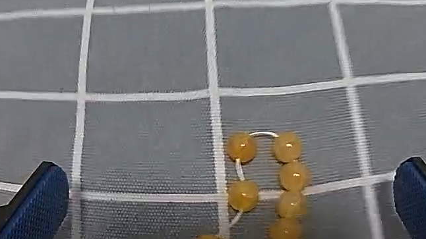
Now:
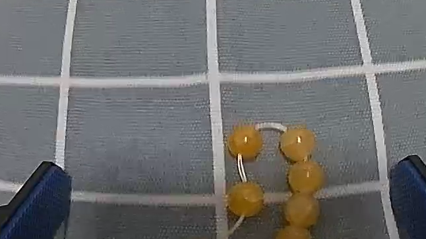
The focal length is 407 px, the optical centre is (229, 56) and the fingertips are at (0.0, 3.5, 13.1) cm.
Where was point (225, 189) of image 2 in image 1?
[226, 188]
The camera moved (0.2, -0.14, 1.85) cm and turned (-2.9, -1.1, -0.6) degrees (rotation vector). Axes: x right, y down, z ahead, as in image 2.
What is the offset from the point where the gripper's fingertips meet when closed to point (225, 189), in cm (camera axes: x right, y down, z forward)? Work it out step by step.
Match in image 1: (226, 188)
Lens distortion: small
Corrected for the turn = (226, 188) rotated by (2.9, 1.1, 0.6) degrees = (233, 166)
Shift in y = 166 - 189 = -23 px
Pixels from centre = 166 - 56 = 110 px
Depth = (focal length * move down - pixels from centre * move ahead) / shift = (407 * (-0.14) - 110 * 1.85) / (-23) = (-56.98 - 203.5) / (-23) = -260.48 / (-23) = 11.3 cm
Right of the camera = (x - centre x) * depth / focal length = (225 - 229) * 11.3 / 407 = -0.1 cm
Down from the camera = (y - centre y) * depth / focal length = (189 - 56) * 11.3 / 407 = 3.7 cm
Offset = (right, down, depth) - fingertips = (-0.1, 3.7, 11.3) - (0.0, 3.5, 13.1) = (-0.1, 0.2, -1.8) cm
Between the fingers? yes
